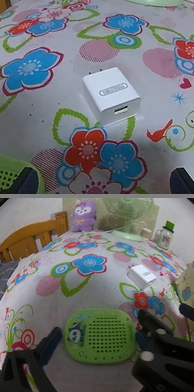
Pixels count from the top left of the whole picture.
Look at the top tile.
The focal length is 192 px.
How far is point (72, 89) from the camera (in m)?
0.203
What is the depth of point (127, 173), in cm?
14.6
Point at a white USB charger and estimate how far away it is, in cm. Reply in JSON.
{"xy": [111, 96], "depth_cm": 16.3}
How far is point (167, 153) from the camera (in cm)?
15.6
